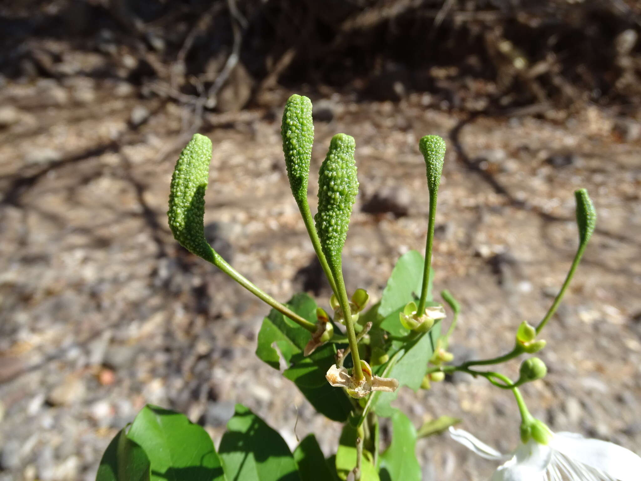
### Depth of the spot at [328, 179] from the viewer, in cm? Roughly is fine.
12 centimetres.

### In terms of distance from the camera, does the curved green pod seen at [336, 196] exceed the plant stem seen at [428, 254]?
No.

### i need the depth for the green leaf seen at [298, 362]
[cm] Roughly is fine.
16 centimetres.

